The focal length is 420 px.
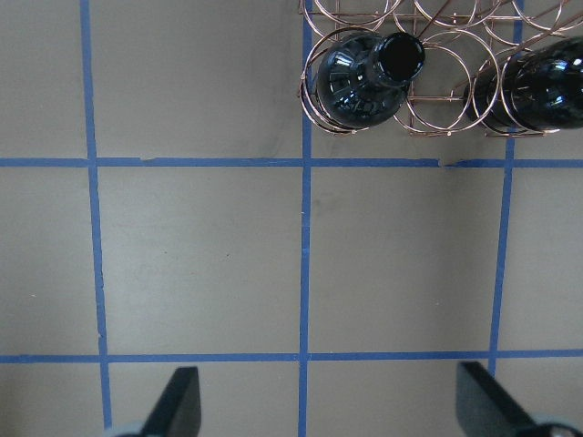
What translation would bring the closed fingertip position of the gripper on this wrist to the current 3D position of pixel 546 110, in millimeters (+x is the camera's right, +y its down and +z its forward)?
(189, -144, 177)

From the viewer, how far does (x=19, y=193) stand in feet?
1.579

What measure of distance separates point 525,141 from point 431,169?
0.376ft

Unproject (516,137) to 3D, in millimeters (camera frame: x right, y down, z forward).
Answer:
(238, -84, 454)

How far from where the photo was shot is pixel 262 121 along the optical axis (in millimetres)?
478

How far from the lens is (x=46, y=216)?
486 mm

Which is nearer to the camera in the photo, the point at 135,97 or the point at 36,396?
the point at 135,97

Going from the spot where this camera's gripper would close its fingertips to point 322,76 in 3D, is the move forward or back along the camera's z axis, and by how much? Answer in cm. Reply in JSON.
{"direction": "forward", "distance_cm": 16.1}

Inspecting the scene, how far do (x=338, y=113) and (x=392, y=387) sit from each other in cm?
37.3

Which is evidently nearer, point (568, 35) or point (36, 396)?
point (568, 35)

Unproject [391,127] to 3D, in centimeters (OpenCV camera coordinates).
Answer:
(10.8, -10.1, 48.4)

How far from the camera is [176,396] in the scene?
0.123 m

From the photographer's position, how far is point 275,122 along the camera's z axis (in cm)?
47.9

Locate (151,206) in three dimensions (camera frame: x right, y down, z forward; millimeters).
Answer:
(-169, -11, 489)

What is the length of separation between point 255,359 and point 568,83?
0.430 metres

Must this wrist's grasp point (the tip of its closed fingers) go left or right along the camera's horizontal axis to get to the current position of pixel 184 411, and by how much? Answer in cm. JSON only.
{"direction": "left", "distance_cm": 4.4}

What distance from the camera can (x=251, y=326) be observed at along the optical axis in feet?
1.688

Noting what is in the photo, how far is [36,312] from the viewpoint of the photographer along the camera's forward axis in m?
0.503

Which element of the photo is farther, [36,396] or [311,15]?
[36,396]

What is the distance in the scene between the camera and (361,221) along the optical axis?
0.499 meters

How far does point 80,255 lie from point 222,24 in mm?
312

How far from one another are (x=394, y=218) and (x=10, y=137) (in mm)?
449

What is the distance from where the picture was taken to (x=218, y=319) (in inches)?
20.14

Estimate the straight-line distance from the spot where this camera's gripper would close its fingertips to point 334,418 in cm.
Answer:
42.8

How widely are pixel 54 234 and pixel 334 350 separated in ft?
1.187
